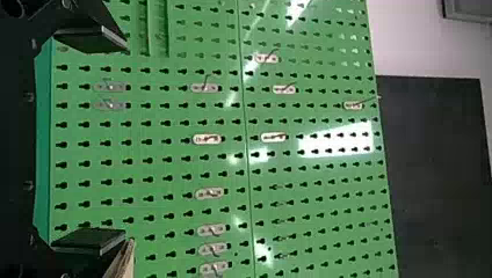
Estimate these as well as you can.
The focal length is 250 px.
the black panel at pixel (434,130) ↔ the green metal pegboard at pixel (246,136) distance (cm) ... 96.1
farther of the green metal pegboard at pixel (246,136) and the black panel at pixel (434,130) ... black panel
